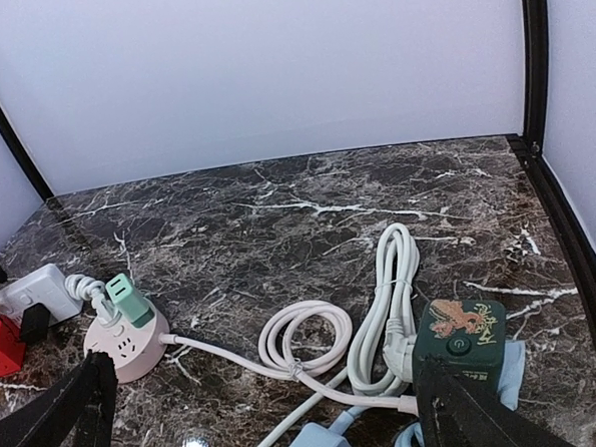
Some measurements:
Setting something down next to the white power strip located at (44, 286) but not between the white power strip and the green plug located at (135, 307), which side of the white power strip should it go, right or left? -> Left.
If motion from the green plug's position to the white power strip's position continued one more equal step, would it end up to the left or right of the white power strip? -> Left.
